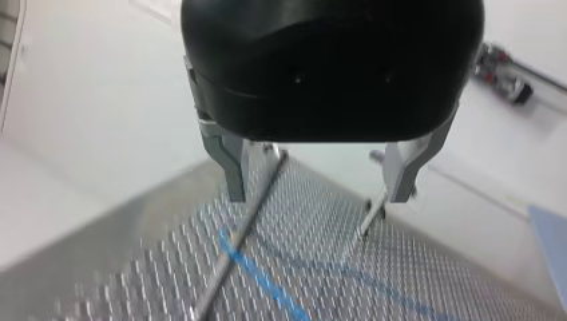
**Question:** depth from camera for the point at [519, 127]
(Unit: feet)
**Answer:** 4.3 feet

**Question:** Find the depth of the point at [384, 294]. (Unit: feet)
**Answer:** 1.6 feet

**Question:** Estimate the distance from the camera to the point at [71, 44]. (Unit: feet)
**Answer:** 4.4 feet

